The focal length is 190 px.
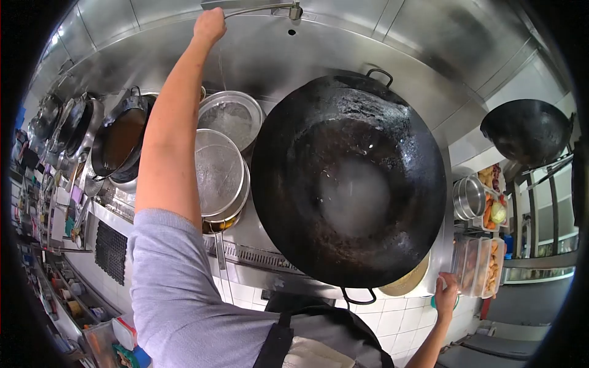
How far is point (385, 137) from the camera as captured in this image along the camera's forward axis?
695 mm

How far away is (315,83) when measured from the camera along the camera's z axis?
56.2cm

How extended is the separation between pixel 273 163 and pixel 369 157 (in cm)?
39.9

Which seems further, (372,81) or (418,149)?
(418,149)

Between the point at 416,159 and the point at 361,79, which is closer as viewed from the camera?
the point at 361,79

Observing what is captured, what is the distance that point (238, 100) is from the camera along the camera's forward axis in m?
0.689

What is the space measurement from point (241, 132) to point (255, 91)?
32.9 centimetres

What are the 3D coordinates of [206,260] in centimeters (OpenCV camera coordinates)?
(-11.5, 9.5, 19.9)

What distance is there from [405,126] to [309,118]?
395 mm

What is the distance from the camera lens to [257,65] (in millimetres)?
767

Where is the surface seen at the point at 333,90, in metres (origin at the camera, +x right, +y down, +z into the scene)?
(0.119, -0.327, 0.599)

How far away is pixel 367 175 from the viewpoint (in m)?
0.711

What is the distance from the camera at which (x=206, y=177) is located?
1.804 feet

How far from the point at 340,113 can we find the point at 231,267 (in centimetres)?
70.8

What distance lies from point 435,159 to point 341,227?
0.451 meters

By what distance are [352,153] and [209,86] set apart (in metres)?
0.798

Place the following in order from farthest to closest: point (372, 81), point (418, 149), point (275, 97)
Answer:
1. point (275, 97)
2. point (418, 149)
3. point (372, 81)

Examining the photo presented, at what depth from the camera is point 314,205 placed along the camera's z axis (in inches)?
24.96

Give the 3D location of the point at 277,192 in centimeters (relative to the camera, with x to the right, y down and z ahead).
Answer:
(-6.5, 2.7, 55.6)

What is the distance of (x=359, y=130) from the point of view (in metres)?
0.687

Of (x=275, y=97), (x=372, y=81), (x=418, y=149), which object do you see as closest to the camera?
(x=372, y=81)

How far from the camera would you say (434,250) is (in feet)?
2.511
